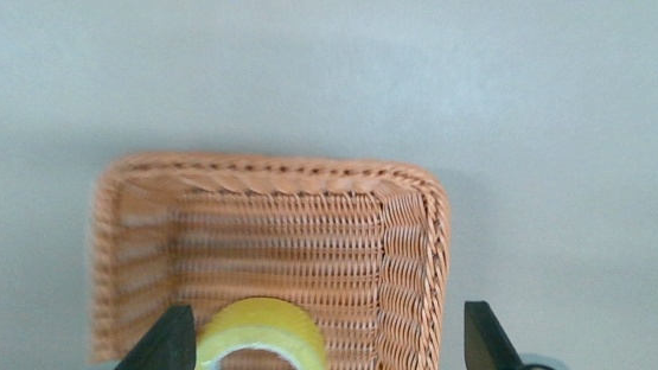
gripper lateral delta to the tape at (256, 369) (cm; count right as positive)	-7.0
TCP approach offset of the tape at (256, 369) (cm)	18.7
